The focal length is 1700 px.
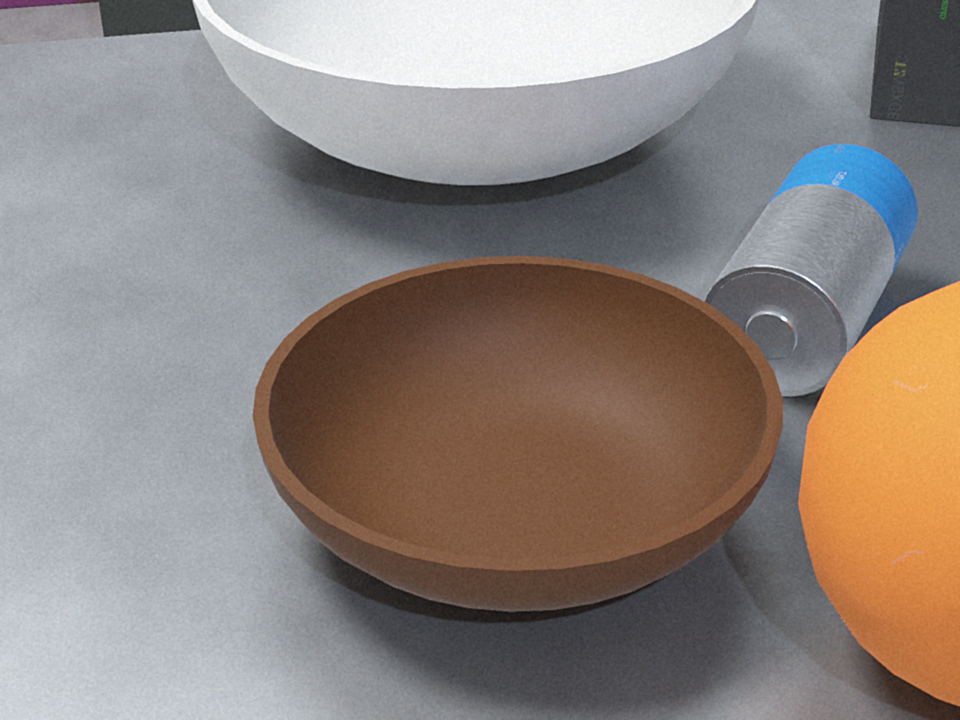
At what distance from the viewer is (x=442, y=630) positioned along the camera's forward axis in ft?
1.04

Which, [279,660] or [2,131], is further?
[2,131]

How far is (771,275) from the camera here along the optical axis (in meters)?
0.36

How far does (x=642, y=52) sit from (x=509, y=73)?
0.130ft

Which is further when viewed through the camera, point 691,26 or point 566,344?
point 691,26

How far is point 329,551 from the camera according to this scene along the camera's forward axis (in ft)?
1.10

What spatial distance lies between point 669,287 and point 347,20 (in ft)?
0.63

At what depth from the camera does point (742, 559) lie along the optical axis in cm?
33.1

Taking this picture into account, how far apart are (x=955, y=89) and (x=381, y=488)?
224 millimetres

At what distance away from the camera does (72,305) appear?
0.41 meters

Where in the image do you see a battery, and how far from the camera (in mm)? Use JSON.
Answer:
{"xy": [818, 262], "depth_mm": 361}

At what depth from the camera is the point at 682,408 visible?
354mm

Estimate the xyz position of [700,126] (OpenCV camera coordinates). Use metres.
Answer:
(0.063, -0.066, 0.482)

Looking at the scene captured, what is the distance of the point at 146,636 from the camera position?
316 mm

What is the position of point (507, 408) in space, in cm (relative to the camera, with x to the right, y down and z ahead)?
(0.6, 1.0, 36.6)

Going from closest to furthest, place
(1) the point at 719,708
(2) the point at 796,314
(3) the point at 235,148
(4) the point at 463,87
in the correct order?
(1) the point at 719,708 → (2) the point at 796,314 → (4) the point at 463,87 → (3) the point at 235,148

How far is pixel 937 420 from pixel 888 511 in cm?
1.6

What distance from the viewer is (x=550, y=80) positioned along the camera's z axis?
15.64 inches
